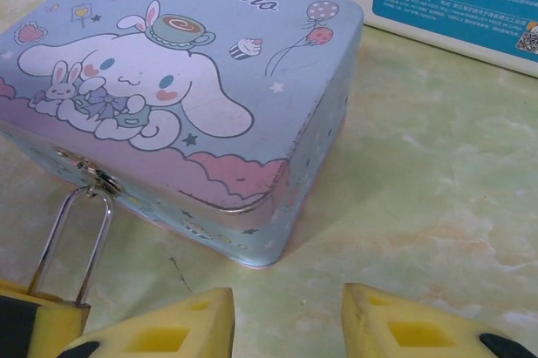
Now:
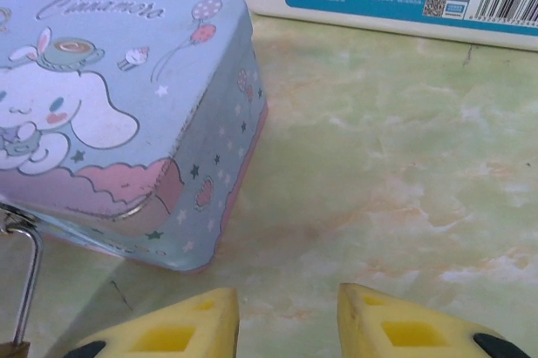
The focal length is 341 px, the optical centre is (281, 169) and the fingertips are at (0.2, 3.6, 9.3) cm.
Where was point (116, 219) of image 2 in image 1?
[231, 212]
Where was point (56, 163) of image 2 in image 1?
[167, 142]
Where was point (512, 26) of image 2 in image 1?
out of view
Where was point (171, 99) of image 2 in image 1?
[287, 98]
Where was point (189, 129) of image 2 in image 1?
[305, 132]
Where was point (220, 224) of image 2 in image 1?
[292, 225]
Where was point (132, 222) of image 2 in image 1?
[244, 218]
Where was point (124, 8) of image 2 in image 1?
out of view
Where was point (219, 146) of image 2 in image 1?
[312, 150]
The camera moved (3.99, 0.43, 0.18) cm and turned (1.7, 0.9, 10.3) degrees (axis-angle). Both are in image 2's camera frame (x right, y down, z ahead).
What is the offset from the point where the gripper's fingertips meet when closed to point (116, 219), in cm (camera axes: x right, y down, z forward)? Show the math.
Same point in image 1: (231, 212)
Lens distortion: small
With the camera's turn undone = (231, 212) rotated by (-1.7, -0.9, -10.3) degrees = (235, 231)
Shift in x = 235 - 116 = 119 px
Pixels from centre = 235 - 281 = -46 px
Depth = (focal length * move right - pixels from centre * move ahead) / shift = (341 * 3.99 - (-46) * 0.18) / 119 = (1360.59 - (-8.28)) / 119 = 1368.87 / 119 = 11.5 cm
Right of the camera = (x - centre x) * depth / focal length = (116 - 281) * 11.5 / 341 = -5.6 cm
Down from the camera = (y - centre y) * depth / focal length = (219 - 169) * 11.5 / 341 = 1.7 cm
From the fingertips = (right, down, depth) - fingertips = (-5.6, 1.7, 11.5) - (0.2, 3.6, 9.3) = (-5.8, -1.9, 2.2) cm
Is that point where the fingertips would close? no
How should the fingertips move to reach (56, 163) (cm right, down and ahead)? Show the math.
Same point in image 1: (167, 142)
Lens distortion: small
With the camera's turn undone = (167, 142) rotated by (-1.7, -0.9, -10.3) degrees = (159, 173)
Shift in x = 159 - 56 = 103 px
Pixels from centre = 159 - 281 = -122 px
Depth = (focal length * move right - pixels from centre * move ahead) / shift = (341 * 3.99 - (-122) * 0.18) / 103 = (1360.59 - (-21.96)) / 103 = 1382.55 / 103 = 13.4 cm
Right of the camera ≈ -9.0 cm
Down from the camera ≈ -0.2 cm
From the fingertips = (right, down, depth) - fingertips = (-9.0, -0.2, 13.4) - (0.2, 3.6, 9.3) = (-9.2, -3.8, 4.1) cm
Is that point where the fingertips would close? no
